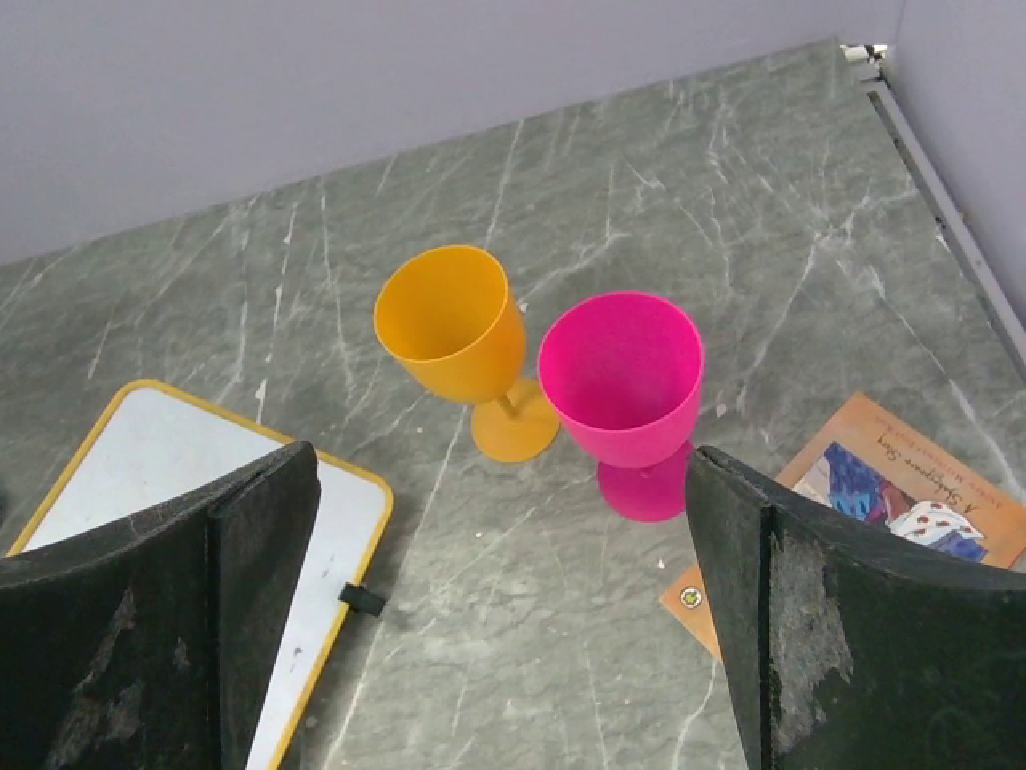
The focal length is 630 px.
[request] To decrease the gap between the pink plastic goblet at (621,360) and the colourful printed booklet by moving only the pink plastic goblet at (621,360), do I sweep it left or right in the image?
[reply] right
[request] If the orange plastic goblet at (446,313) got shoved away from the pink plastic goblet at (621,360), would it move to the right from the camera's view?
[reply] no
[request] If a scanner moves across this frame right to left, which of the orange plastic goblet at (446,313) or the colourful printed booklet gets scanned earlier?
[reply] the colourful printed booklet
